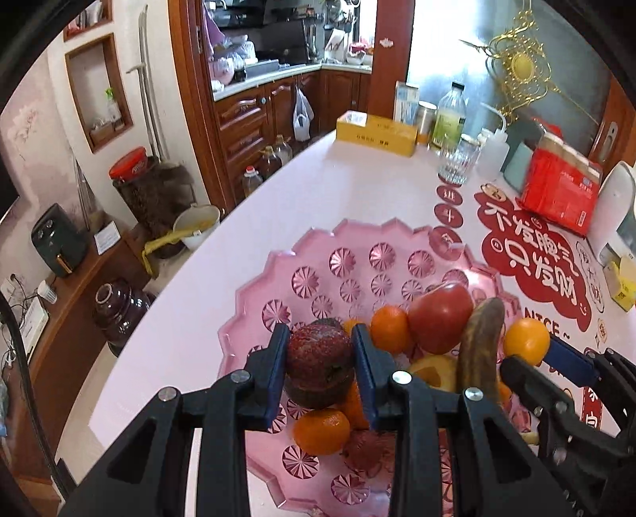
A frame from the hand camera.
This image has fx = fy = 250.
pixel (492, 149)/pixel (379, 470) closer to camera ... Pixel (379, 470).
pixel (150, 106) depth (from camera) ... 0.771 meters.
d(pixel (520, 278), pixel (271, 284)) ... 0.367 meters.
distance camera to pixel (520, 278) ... 0.285 meters.
